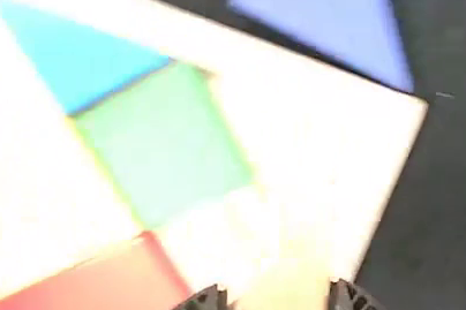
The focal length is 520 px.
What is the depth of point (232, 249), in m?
0.158
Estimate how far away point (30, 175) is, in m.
0.149
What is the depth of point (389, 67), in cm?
13.2
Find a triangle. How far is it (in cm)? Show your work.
Position in the image: (83, 63)
Opposite edges: (54, 92), (78, 25)
Size in pixels = sqrt((78 - 54)^2 + (92 - 25)^2) = 71 px
True size: about 1.9 cm
Distance from the camera = focal length * true size / size in pixels = 520 * 1.9 / 71 = 13.9 cm
